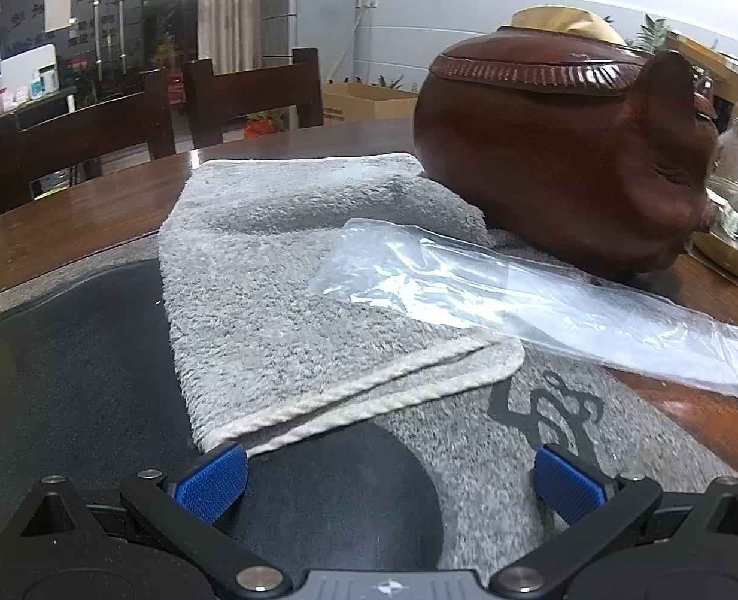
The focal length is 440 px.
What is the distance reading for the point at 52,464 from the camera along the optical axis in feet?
0.455

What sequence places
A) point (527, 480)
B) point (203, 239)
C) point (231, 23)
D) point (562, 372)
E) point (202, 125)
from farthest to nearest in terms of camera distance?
point (231, 23) > point (202, 125) > point (203, 239) > point (562, 372) > point (527, 480)

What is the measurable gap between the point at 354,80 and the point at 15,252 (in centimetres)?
383.3

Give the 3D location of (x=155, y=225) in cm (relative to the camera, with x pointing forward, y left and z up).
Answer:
(32.1, 16.8, 6.1)

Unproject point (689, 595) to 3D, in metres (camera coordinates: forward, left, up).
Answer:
(0.038, -0.043, -0.038)

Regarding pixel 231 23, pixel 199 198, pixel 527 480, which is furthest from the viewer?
pixel 231 23

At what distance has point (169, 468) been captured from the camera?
14.4 cm

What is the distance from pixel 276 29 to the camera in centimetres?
316.3

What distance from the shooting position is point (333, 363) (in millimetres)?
174

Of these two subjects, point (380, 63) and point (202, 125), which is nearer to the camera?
point (202, 125)

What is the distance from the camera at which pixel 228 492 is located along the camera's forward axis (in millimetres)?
112

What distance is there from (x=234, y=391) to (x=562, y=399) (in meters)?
0.135

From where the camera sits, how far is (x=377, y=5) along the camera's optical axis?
3070 millimetres

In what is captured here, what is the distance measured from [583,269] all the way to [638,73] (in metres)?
0.124

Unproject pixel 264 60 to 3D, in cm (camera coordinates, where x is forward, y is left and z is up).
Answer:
(345.3, 92.7, 211.7)

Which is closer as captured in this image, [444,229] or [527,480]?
[527,480]

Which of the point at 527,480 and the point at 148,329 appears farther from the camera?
the point at 148,329

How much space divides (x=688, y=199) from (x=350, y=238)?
0.636 feet

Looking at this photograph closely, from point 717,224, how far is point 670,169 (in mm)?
175

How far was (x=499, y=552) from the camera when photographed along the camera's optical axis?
0.389ft

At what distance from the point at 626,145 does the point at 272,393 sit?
207mm

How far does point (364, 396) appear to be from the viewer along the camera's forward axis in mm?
170

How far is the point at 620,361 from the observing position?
0.629 ft
